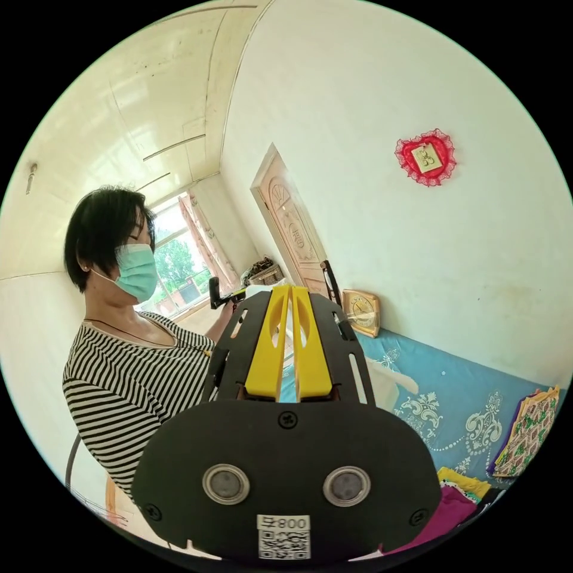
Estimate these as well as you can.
Tell me which of the point at (347, 382) and the point at (348, 228) is more distant from the lens. Answer: the point at (348, 228)
Could you check which is nearer to the camera, the point at (199, 271) or the point at (326, 182)? Answer: the point at (326, 182)
Is the point at (396, 303) out past 200 centimetres from the camera? Answer: no
Length of the straight line joining the point at (326, 182) and the point at (347, 382)? No need to be exact. Answer: 114 centimetres
how far away is the point at (224, 255) from the camera in this shot
No need to be exact. Answer: 290 centimetres
